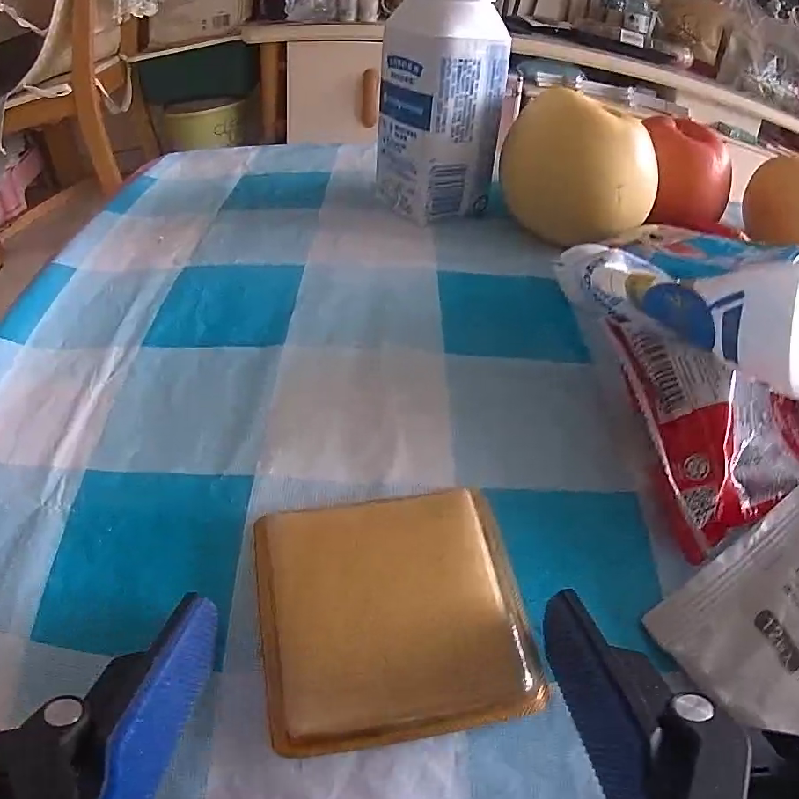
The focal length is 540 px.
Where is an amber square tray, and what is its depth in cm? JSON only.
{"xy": [396, 623], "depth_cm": 11.5}
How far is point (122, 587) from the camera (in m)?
0.127
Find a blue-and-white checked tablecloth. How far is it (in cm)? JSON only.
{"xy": [172, 301], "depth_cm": 20.3}
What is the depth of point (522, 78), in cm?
100.0
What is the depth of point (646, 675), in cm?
8.2
